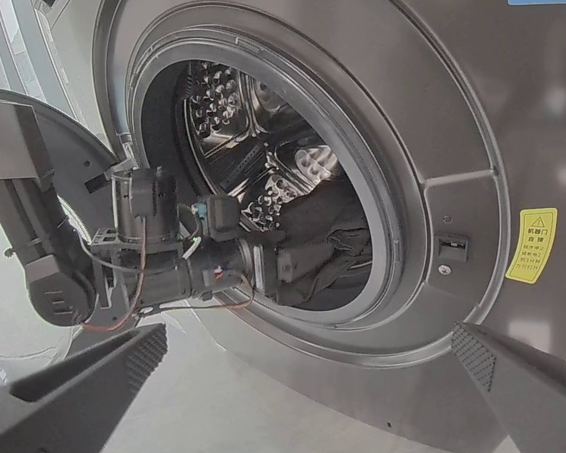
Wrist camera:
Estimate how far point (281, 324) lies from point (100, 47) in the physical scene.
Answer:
Roughly 39.9 cm in a straight line.
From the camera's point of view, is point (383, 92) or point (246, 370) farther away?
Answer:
Point (246, 370).
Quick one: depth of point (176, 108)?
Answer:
Around 34.2 cm.
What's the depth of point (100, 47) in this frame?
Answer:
I'd estimate 26.5 cm.
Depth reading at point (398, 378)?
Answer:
I'd estimate 31.7 cm.
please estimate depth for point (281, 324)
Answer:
Maybe 41.8 cm.
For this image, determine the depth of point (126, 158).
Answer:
The depth is 39.1 cm.
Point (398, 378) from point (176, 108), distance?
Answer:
They're about 40.1 cm apart.
